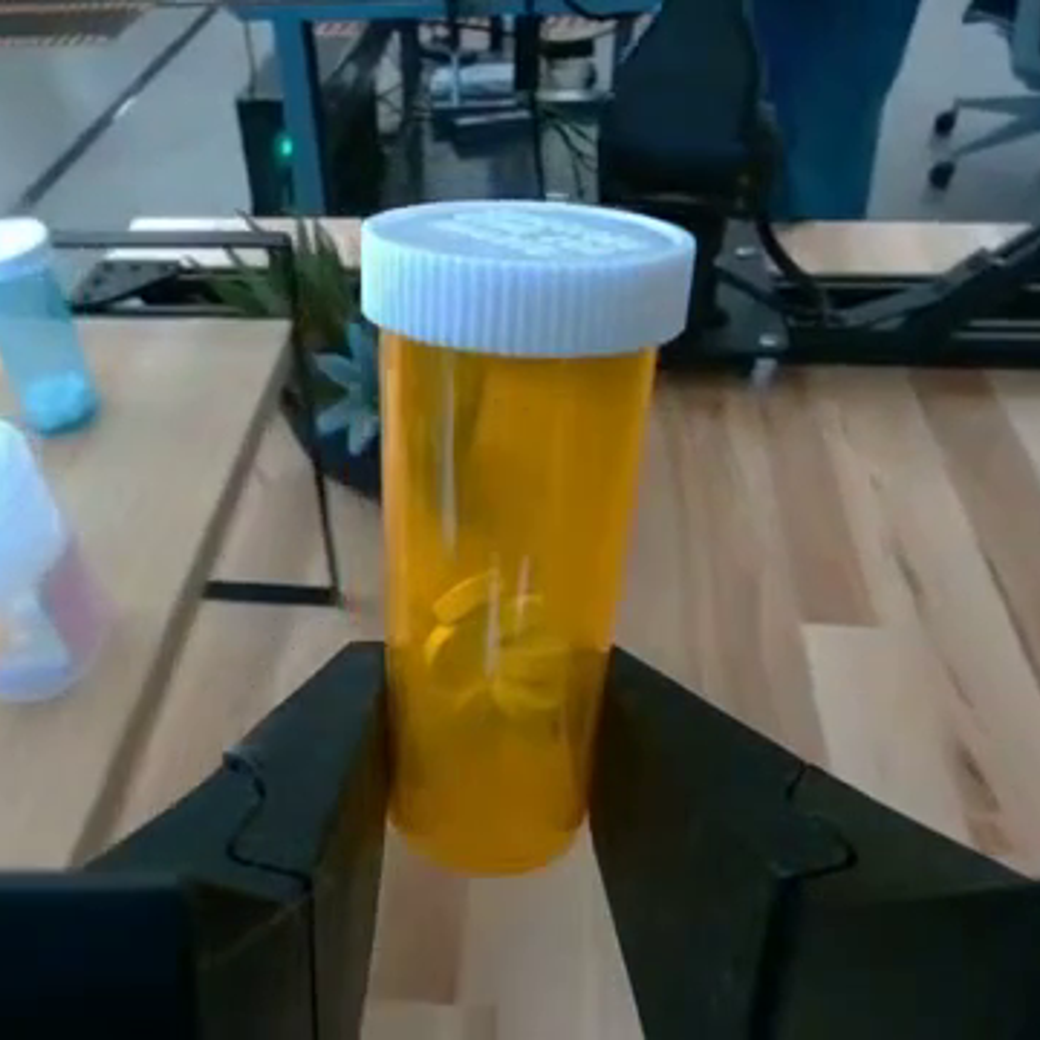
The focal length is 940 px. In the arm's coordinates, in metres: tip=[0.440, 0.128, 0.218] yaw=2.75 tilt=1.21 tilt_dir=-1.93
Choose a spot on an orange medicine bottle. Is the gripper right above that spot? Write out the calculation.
Orange medicine bottle: pixel (515, 550)
Where the gripper would land: (500, 691)
Error right in the picture ≈ 0.001 m
Error up in the picture ≈ -0.008 m (as if seen from straight overhead; perspective puts the point's pixel above the landing spot)
Picture right, in the arm's axes = (cos(yaw), sin(yaw)) = (cos(2.75), sin(2.75)) = (-0.924, 0.382)
Picture up, in the arm's axes = (-sin(yaw), cos(yaw)) = (-0.382, -0.924)
Move = error right * picture right + error up * picture up = 0.001 * (-0.924, 0.382) + (-0.008) * (-0.382, -0.924) = (0.002, 0.008) m
New position = tip + move = (0.440, 0.128) + (0.002, 0.008) = (0.442, 0.136) m
Distance to move = sqrt(0.002^2 + 0.008^2) = 0.008 m
Lined up (within 0.02 m)? 0.008 < 0.02, so yes
